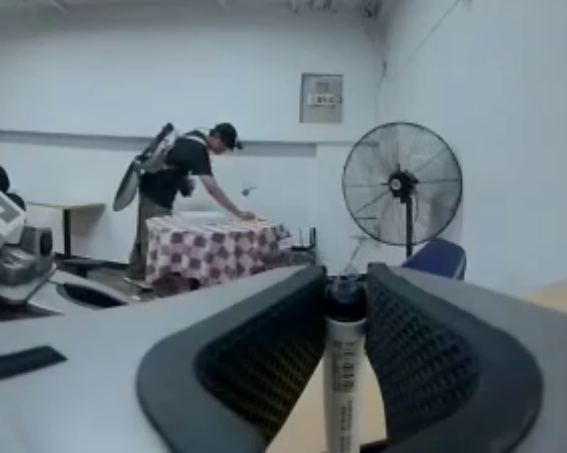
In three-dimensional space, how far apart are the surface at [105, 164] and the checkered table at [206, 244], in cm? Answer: 221.5 cm
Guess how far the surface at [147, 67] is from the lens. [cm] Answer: 298.0 cm
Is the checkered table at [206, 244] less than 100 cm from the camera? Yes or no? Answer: no
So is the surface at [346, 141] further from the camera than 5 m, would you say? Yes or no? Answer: no
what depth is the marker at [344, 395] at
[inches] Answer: 5.0 in
